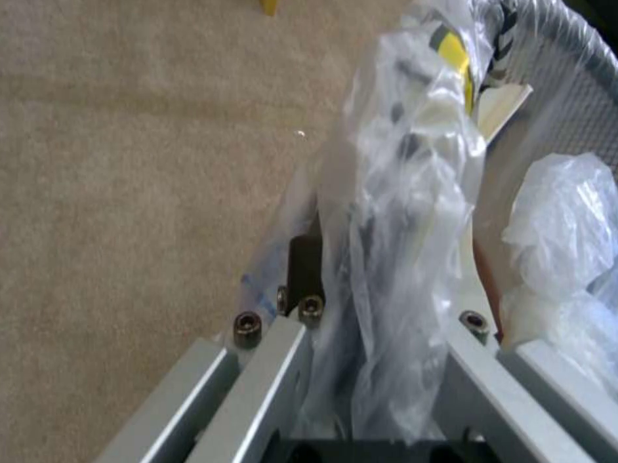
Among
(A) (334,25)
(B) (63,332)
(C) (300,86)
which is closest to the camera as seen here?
(B) (63,332)

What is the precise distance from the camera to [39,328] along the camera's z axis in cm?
35.5

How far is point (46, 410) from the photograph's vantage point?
329mm

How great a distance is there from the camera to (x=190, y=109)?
1.854 ft

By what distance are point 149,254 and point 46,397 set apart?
16.0 cm

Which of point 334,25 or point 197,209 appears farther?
point 334,25

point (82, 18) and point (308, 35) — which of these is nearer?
point (82, 18)

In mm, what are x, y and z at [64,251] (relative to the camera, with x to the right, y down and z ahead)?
(-306, 19, 396)

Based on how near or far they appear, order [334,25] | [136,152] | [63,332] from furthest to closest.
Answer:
[334,25]
[136,152]
[63,332]

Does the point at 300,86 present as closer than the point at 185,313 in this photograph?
No

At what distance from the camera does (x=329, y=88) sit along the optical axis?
742 mm

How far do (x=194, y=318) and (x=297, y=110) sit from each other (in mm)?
391

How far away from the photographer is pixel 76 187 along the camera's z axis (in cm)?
43.4

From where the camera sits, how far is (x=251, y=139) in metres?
0.590

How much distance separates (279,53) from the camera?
729 millimetres

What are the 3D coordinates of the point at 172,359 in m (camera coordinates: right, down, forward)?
(-0.169, 0.118, 0.394)

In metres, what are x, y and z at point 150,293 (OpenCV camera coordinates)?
(-0.206, 0.061, 0.415)

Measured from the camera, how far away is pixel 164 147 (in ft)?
1.684

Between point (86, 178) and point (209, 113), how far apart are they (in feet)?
0.703

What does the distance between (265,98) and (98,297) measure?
16.01 inches

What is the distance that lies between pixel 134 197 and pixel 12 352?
0.629 feet

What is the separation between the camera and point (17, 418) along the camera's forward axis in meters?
0.319
